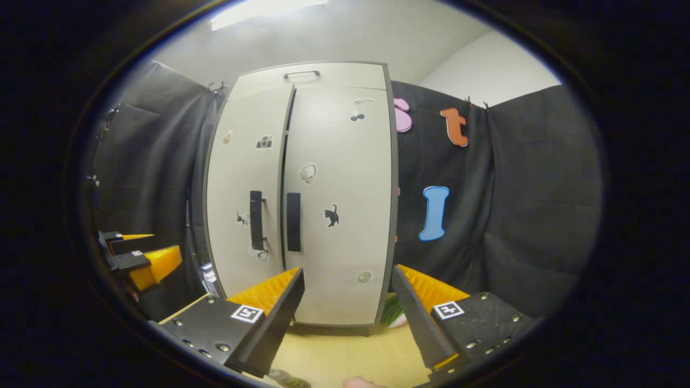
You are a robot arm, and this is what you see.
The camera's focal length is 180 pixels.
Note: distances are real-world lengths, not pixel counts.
The Euclidean distance from the point at (345, 239) to the point at (372, 158) measures 22.5 centimetres.
Between the point at (488, 208) and the point at (300, 203), the nearer to the camera turns out to be the point at (300, 203).
Straight-line distance, the point at (478, 151) to the point at (300, 203): 102.5 centimetres.
The distance between the lens and the point at (224, 146) is 35.5 centimetres.
The scene depth at the point at (367, 192) is 39.3 centimetres.
The distance between the lens and the point at (372, 158) is 39.0 centimetres.
The point at (478, 151) is at a depth of 76.1 centimetres.
